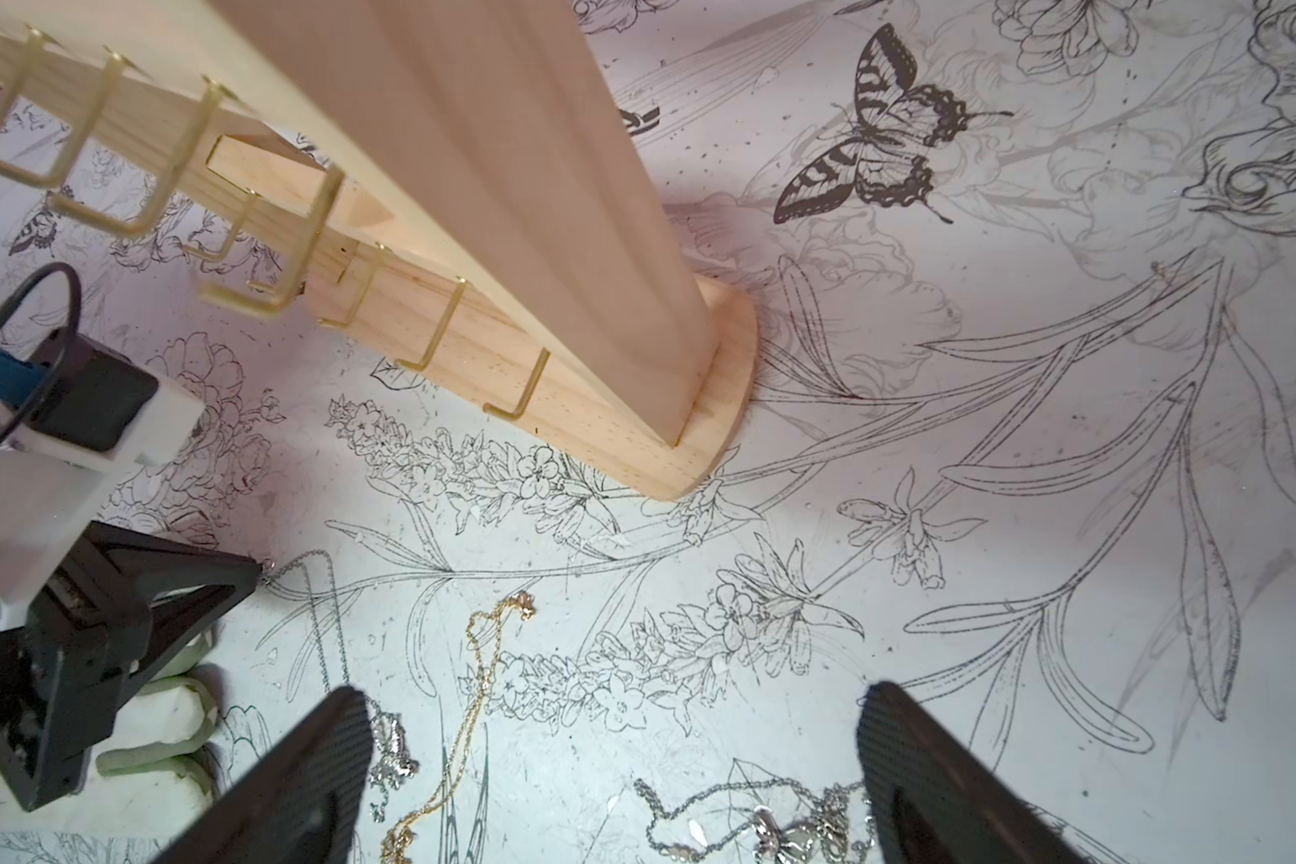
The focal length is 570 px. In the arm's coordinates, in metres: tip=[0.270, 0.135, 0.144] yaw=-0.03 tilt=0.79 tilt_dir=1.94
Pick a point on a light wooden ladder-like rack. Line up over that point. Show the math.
Light wooden ladder-like rack: at (376, 26)
Spot straight below the gripper: (742, 626)
Gap right in the picture ≈ -0.007 m
Gap up in the picture ≈ 0.081 m
Picture right, in the arm's axes = (cos(yaw), sin(yaw)) = (cos(-0.03), sin(-0.03)) = (1.000, -0.030)
Picture up, in the arm's axes = (-sin(yaw), cos(yaw)) = (0.030, 1.000)
Move = gap right * picture right + gap up * picture up = -0.007 * (1.000, -0.030) + 0.081 * (0.030, 1.000) = (-0.005, 0.081) m
Target = tip + move = (0.270, 0.135) + (-0.005, 0.081) = (0.265, 0.216) m
Distance to move = sqrt((-0.005)^2 + 0.081^2) = 0.081 m
Lined up before moving (within 0.02 m)? 0.081 >= 0.02, so no
